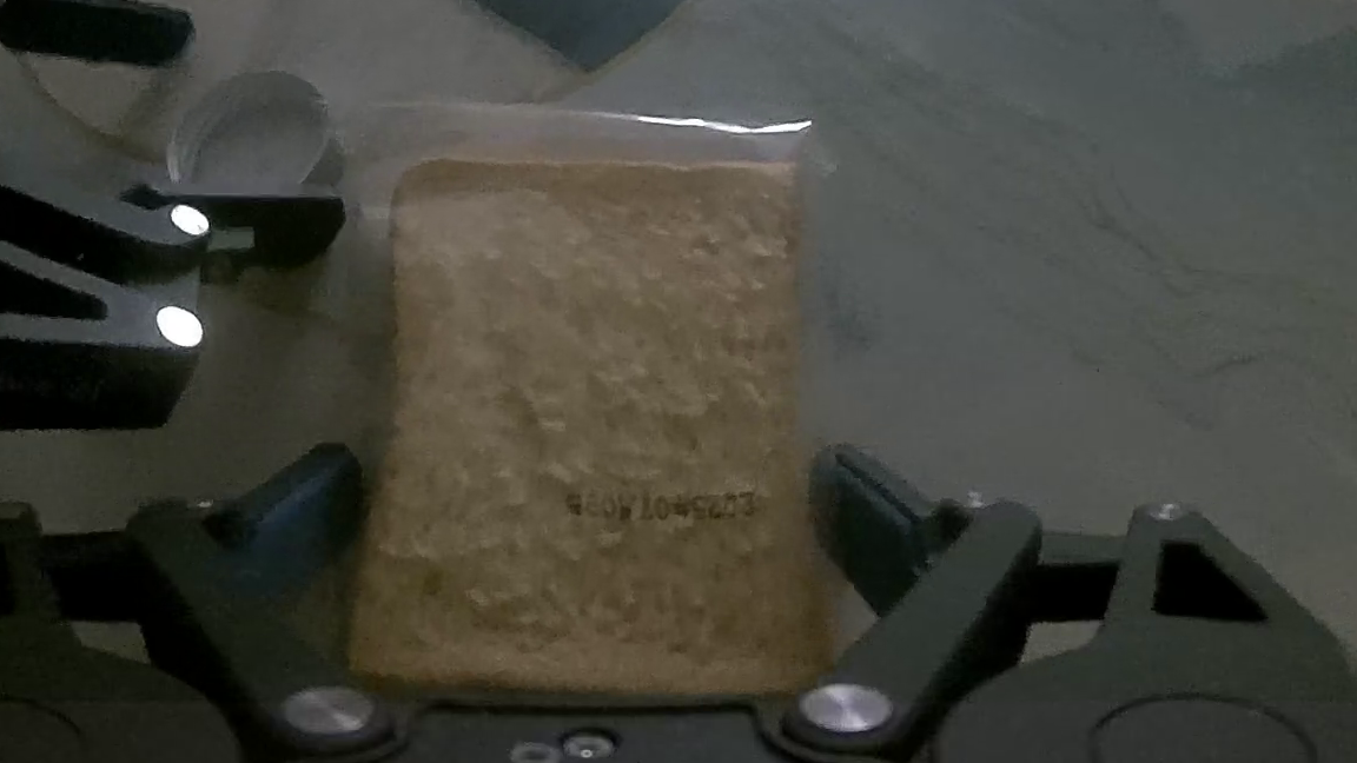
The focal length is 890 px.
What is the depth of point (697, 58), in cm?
21.3
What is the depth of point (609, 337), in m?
0.148
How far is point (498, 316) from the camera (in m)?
0.151
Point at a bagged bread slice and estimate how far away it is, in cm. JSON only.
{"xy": [598, 428], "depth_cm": 14.0}
